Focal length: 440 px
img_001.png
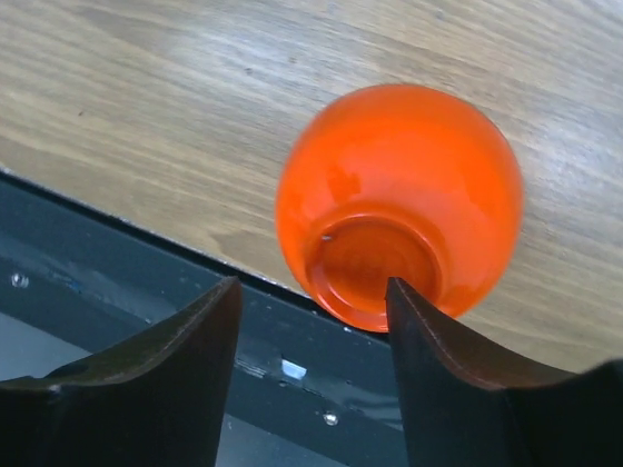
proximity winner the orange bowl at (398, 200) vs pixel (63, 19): the orange bowl at (398, 200)
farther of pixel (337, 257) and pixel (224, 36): pixel (224, 36)
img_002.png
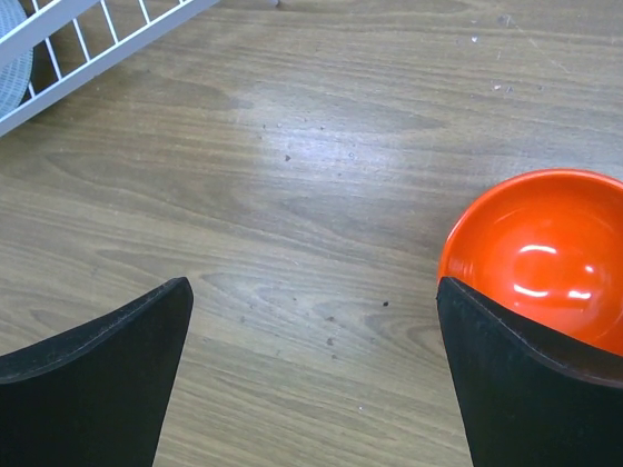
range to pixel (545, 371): 7.2 centimeters
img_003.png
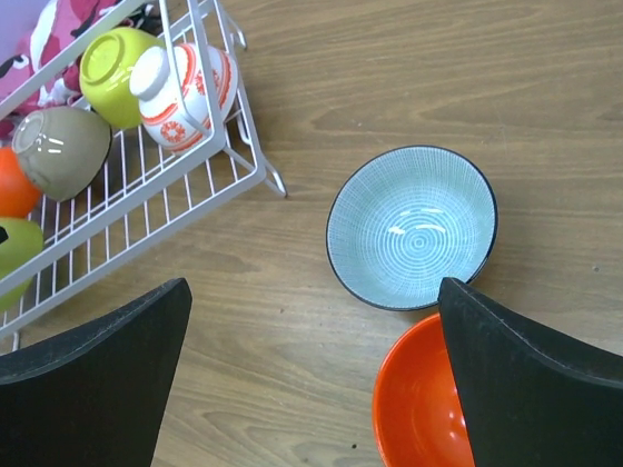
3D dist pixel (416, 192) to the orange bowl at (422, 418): 15.3 centimeters
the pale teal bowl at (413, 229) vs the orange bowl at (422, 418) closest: the orange bowl
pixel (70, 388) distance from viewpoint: 8.4 centimeters
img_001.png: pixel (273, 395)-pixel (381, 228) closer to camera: pixel (381, 228)
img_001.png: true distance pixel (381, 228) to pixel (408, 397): 5.7 centimeters
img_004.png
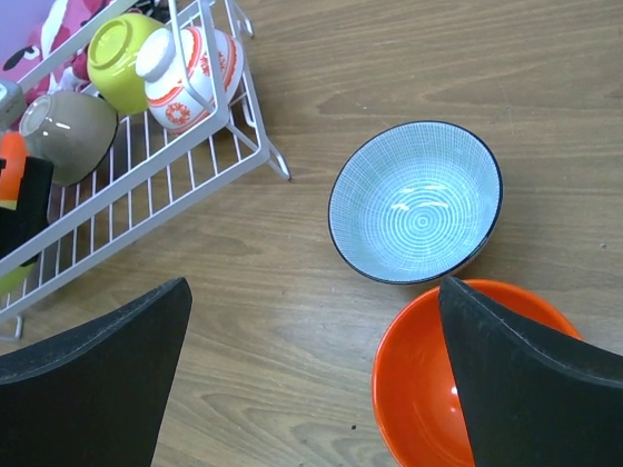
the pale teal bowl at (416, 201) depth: 31.6 centimeters
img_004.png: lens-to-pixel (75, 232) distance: 53.8 centimeters
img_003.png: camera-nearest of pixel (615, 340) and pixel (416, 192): pixel (615, 340)
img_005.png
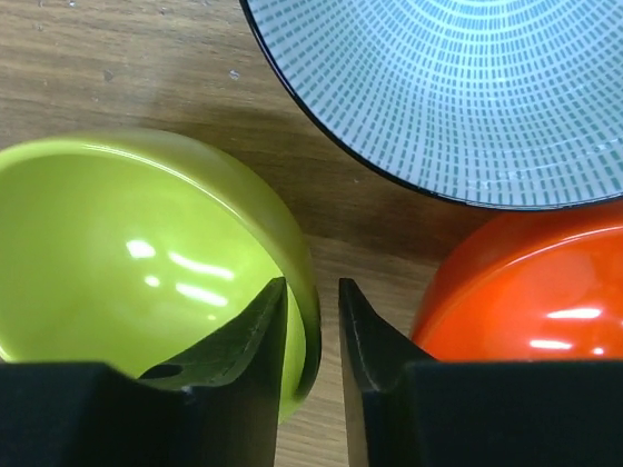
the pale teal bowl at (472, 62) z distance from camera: 11.1 centimeters
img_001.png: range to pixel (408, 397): 11.1 centimeters
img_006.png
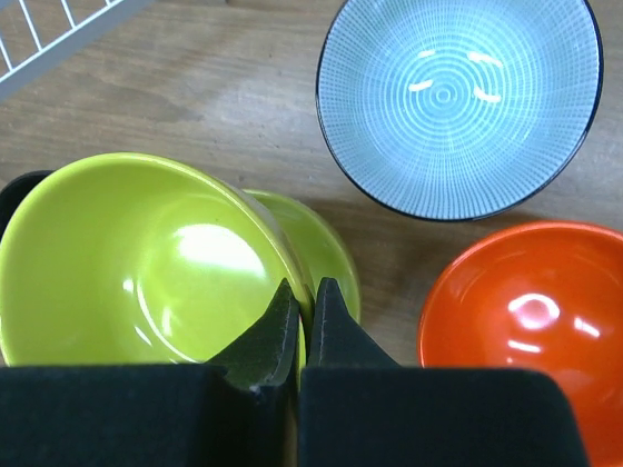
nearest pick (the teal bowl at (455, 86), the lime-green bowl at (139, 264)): the lime-green bowl
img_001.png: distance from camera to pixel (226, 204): 23.4 centimeters
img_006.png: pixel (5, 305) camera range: 15.0 centimeters
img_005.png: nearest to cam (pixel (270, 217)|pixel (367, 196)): pixel (270, 217)
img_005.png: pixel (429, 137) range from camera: 9.8 centimeters
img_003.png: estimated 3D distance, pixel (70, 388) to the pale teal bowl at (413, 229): 26.6 centimeters
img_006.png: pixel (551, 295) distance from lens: 20.3 centimeters
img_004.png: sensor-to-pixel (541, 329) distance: 9.3 centimeters
